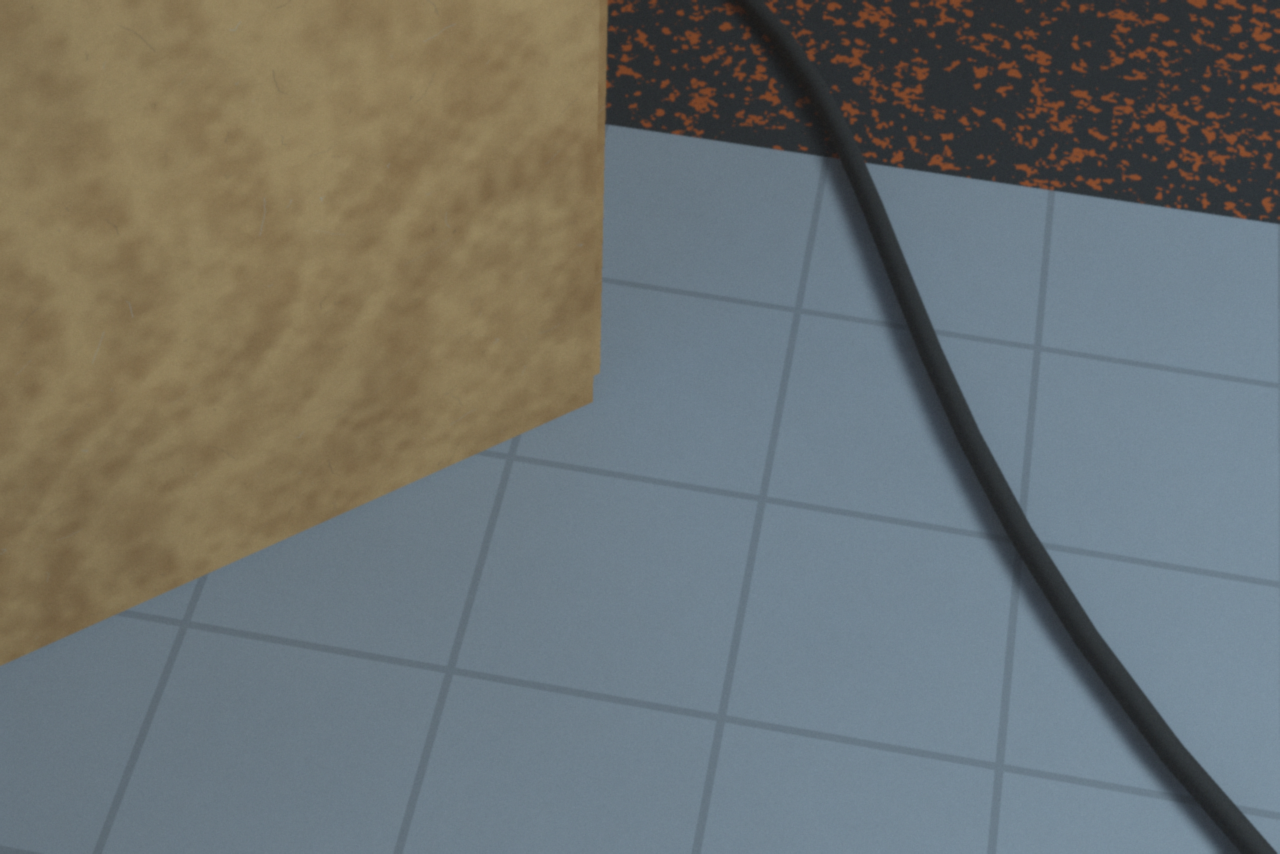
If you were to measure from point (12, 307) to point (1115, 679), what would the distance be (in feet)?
0.455

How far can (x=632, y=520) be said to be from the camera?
280mm

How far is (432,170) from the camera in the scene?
0.793 ft

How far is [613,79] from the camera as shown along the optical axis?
1.093 ft

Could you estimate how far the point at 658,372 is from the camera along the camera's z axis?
0.296 metres

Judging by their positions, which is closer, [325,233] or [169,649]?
[325,233]

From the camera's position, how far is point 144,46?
8.15 inches

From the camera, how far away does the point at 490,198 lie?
0.822 feet

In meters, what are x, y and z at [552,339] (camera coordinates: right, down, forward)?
(-0.011, -0.011, 0.277)

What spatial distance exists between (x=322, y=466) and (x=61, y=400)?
1.67 inches

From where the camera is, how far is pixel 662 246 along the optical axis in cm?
31.1

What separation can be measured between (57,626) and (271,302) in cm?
5.4

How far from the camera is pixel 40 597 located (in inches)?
10.16

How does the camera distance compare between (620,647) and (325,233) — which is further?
(620,647)

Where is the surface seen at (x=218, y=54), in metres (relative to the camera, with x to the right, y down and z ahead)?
(-0.042, -0.037, 0.213)

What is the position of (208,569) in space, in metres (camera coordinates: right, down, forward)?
(-0.056, 0.018, 0.272)

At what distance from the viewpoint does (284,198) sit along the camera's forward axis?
232 millimetres

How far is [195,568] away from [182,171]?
6.7 cm

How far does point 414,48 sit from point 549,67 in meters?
0.019

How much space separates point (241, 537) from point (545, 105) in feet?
0.231
